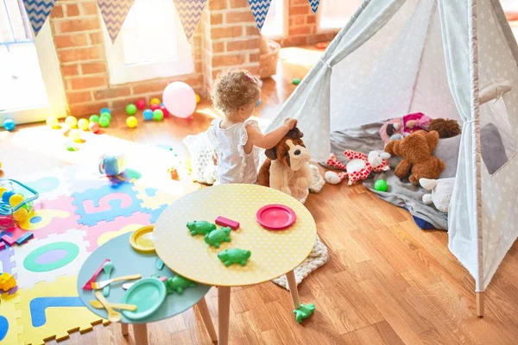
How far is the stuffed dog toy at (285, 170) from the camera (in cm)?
222.7
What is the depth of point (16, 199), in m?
2.266
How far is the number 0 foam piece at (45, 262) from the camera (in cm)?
205.9
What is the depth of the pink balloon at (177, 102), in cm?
319.9
